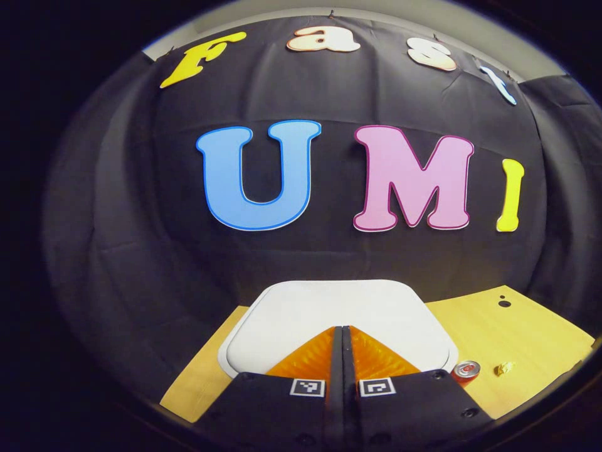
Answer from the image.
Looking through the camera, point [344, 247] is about 52.8 centimetres away.
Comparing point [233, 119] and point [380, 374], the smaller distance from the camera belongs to point [380, 374].
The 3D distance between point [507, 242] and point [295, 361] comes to 84.1 centimetres.
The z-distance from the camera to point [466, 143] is 37.5 centimetres.
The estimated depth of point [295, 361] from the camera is 9.1 centimetres.
